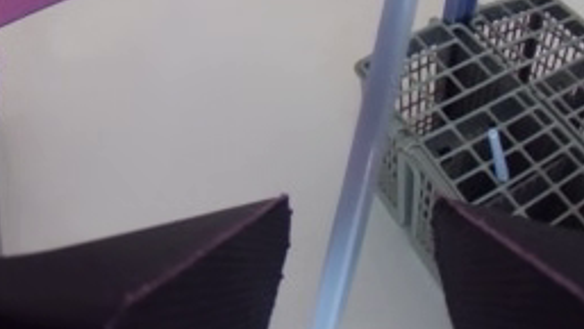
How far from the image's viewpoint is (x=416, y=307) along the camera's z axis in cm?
32.2

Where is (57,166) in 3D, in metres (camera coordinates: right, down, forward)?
(-0.211, 0.009, 0.433)

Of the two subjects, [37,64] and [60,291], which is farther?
[37,64]

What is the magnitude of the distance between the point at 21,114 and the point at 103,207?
0.17 meters

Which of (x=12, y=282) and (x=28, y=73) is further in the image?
(x=28, y=73)

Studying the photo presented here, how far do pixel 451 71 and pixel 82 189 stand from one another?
311 millimetres

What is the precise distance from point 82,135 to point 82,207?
0.08 m

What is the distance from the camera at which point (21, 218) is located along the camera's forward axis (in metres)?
0.41

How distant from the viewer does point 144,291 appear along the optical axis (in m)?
0.07

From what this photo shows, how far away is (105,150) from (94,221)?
0.07 m

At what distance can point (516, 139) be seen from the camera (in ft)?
0.82

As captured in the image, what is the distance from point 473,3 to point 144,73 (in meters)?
0.33

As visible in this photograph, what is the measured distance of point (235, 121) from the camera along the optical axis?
0.43 m

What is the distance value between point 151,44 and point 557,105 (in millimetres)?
397

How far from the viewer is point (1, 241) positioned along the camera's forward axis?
39.5 cm

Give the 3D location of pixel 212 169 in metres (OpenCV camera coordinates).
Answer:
(-0.063, 0.005, 0.408)

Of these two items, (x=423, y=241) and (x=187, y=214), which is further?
(x=187, y=214)

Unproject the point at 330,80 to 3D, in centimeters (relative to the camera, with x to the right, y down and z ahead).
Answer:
(3.3, -7.3, 44.3)

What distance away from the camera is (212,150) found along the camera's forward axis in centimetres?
41.9

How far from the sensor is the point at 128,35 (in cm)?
52.3

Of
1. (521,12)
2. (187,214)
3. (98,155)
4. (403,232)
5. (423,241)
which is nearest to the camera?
(521,12)

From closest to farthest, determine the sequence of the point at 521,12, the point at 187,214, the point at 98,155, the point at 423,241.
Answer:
the point at 521,12 → the point at 423,241 → the point at 187,214 → the point at 98,155

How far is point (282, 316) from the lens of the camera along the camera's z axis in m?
0.33
